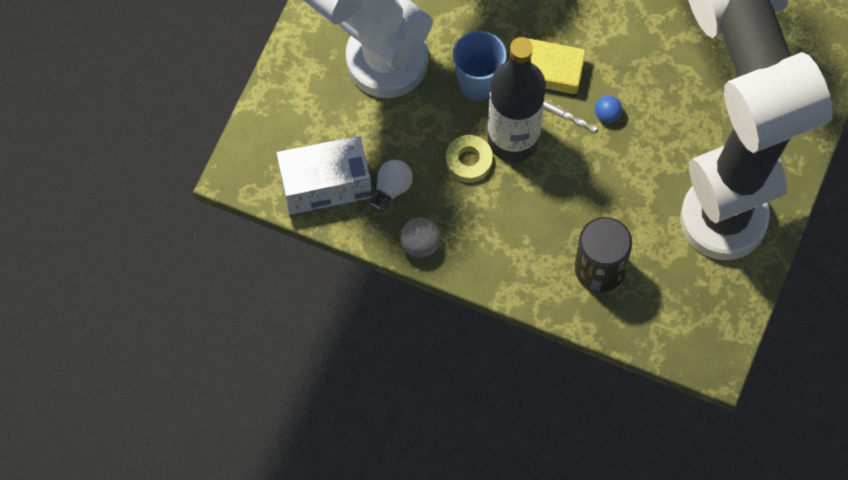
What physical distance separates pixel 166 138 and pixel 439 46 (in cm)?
106.0

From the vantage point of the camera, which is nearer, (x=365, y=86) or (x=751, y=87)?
(x=751, y=87)

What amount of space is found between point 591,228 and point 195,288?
1.232 metres

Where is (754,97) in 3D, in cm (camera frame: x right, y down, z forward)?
(40.5, -17.4, 281.9)

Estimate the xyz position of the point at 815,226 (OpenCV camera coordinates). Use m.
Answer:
(0.726, -0.025, 4.268)

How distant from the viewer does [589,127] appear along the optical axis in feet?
10.989

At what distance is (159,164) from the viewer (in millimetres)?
4312

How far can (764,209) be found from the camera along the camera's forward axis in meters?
3.274

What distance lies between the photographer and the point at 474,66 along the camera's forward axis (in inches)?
133.21

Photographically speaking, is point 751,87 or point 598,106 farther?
point 598,106

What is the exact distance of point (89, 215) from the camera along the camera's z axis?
4275 mm

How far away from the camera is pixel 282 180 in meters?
3.269

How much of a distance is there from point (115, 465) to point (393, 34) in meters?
1.225

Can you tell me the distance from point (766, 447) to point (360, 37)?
128.8cm

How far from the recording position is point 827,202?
428.5cm

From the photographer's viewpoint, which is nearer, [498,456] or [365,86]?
[365,86]

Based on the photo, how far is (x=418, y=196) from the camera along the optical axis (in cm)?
331.8

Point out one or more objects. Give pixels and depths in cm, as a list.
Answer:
- ball (608, 109): 332.7 cm
- can (603, 254): 316.8 cm
